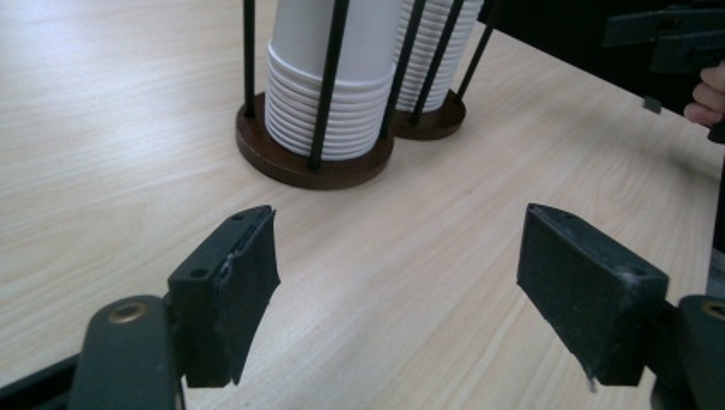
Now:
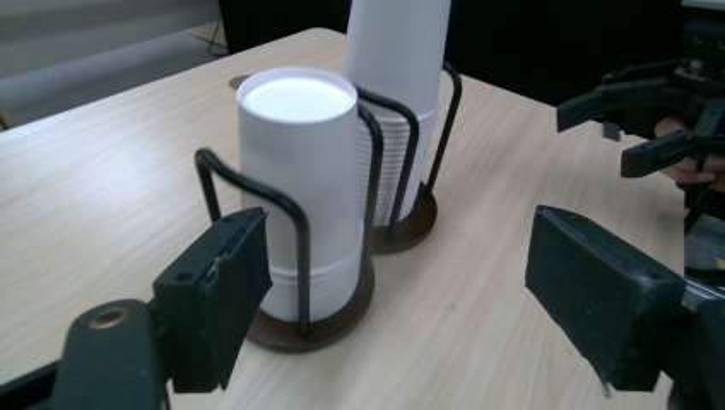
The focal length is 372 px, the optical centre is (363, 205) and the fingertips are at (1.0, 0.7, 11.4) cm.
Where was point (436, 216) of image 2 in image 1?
[463, 118]
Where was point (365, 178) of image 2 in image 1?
[401, 38]
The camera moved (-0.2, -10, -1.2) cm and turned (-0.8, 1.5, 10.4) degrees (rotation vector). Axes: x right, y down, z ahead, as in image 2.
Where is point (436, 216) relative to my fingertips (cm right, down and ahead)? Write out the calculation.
Match in image 1: (463, 118)
Lens distortion: small
Corrected for the turn = (463, 118) rotated by (0.8, -1.5, -10.4) degrees = (435, 97)
Disparity in y = 97 - 216 = -119 px
Pixels from centre = 97 - 205 = -108 px
Depth = (focal length · move down - pixels from centre · move ahead) / disparity = (372 · (-10) - (-108) · (-1.2)) / (-119) = (-3720 - 129.6) / (-119) = -3849.6 / (-119) = 32.3 cm
Right of the camera = (x - centre x) · depth / focal length = (436 - 363) · 32.3 / 372 = 6.3 cm
Down from the camera = (y - centre y) · depth / focal length = (216 - 205) · 32.3 / 372 = 1.0 cm
Offset = (right, down, depth) - fingertips = (6.3, 1.0, 32.3) - (1.0, 0.7, 11.4) = (5.3, 0.3, 20.9) cm
Would closing now pinch that exact spot? no
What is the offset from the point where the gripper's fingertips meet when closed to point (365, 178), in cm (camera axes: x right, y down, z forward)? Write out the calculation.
Match in image 1: (401, 38)
Lens distortion: small
Corrected for the turn = (401, 38) rotated by (0.8, -1.5, -10.4) degrees = (360, 29)
Disparity in y = 29 - 178 = -149 px
Pixels from centre = 29 - 205 = -176 px
Depth = (focal length · move down - pixels from centre · move ahead) / disparity = (372 · (-10) - (-176) · (-1.2)) / (-149) = (-3720 - 211.2) / (-149) = -3931.2 / (-149) = 26.4 cm
Right of the camera = (x - centre x) · depth / focal length = (365 - 363) · 26.4 / 372 = 0.1 cm
Down from the camera = (y - centre y) · depth / focal length = (178 - 205) · 26.4 / 372 = -1.9 cm
Offset = (right, down, depth) - fingertips = (0.1, -1.9, 26.4) - (1.0, 0.7, 11.4) = (-0.9, -2.6, 15.0) cm
Would closing now pinch that exact spot? no
